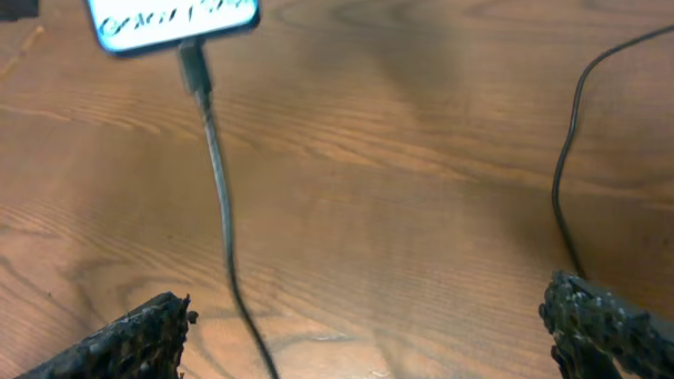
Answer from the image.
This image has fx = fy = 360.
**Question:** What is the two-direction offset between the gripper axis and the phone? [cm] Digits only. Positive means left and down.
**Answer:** [+9.5, -7.3]

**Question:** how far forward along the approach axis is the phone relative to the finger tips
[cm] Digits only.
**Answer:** 10.9

